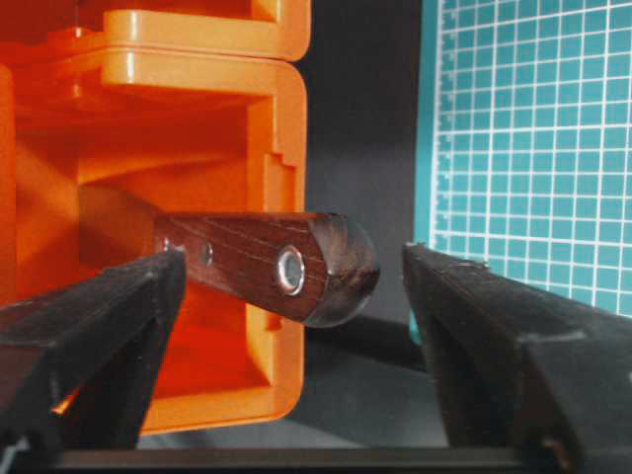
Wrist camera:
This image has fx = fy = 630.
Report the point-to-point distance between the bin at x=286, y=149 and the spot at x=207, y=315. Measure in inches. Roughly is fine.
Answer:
3
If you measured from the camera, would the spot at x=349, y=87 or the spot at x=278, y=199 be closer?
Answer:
spot at x=278, y=199
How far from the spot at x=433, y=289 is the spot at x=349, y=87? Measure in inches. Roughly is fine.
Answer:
9
